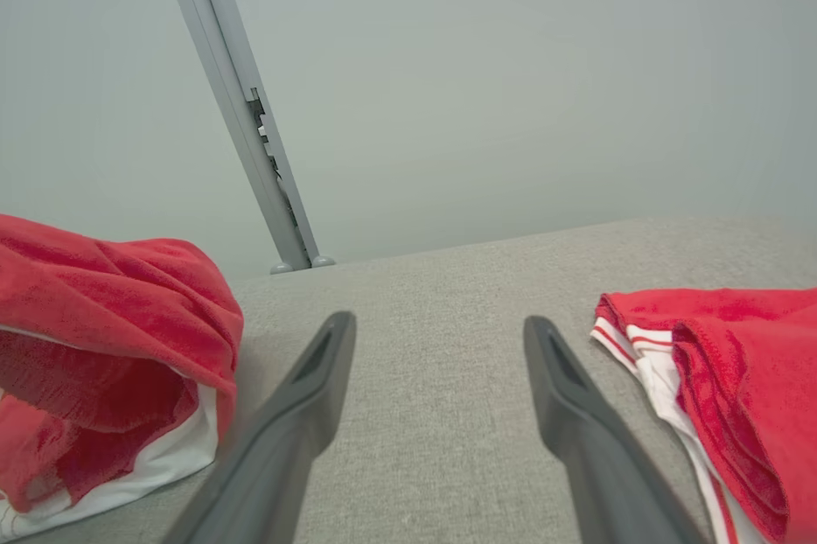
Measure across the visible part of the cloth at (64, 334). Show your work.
True span ≈ 13.7 cm
Endpoints: (10, 217), (139, 496)
Apparent span = sqrt((139 - 10)^2 + (496 - 217)^2) = 307 px
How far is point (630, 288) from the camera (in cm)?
29.6
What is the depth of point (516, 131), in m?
0.600
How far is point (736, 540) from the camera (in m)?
0.155
